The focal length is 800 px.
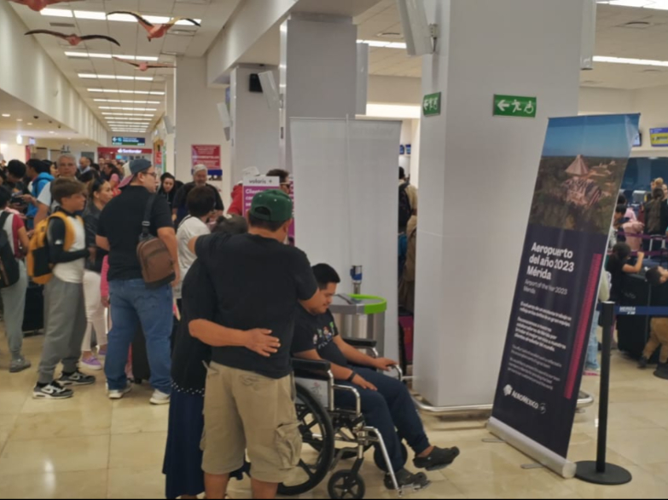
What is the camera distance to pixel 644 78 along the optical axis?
1635 centimetres

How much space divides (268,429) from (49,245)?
9.18ft

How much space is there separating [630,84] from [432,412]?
48.8 feet

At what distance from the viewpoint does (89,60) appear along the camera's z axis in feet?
57.7

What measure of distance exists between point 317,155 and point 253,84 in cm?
644

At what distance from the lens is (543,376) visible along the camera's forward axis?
4.06 meters

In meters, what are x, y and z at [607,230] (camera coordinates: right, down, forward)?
(1.31, -0.09, 3.77)

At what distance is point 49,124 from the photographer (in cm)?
2226

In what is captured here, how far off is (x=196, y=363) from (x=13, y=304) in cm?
303

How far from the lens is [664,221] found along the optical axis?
8.93 metres

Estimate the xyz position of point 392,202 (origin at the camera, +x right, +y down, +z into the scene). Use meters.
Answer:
(0.41, -0.33, 5.50)

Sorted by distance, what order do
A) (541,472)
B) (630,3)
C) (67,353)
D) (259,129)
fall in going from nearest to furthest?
(541,472) → (67,353) → (630,3) → (259,129)

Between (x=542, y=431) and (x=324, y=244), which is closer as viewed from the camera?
(x=542, y=431)

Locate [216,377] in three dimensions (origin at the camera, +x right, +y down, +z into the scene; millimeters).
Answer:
(-467, 511, 3245)

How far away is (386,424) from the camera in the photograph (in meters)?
3.61

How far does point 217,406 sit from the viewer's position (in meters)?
3.27

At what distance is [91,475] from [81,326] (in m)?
1.96

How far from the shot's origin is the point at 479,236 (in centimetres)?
473

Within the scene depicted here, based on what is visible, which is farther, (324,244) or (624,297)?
(624,297)

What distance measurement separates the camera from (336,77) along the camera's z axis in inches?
315

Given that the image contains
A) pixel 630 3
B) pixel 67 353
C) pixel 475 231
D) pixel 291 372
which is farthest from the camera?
pixel 630 3

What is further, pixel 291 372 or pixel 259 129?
pixel 259 129

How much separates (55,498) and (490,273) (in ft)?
8.62
